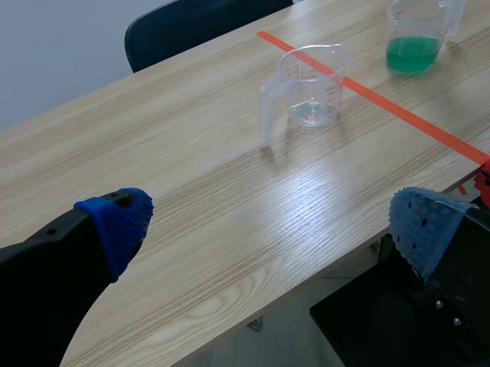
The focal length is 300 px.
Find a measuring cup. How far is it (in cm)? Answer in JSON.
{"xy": [308, 65], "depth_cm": 43.3}
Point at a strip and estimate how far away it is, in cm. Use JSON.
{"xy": [441, 135], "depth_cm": 38.5}
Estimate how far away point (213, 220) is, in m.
0.367
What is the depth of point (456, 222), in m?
0.080
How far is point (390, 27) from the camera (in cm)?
46.3
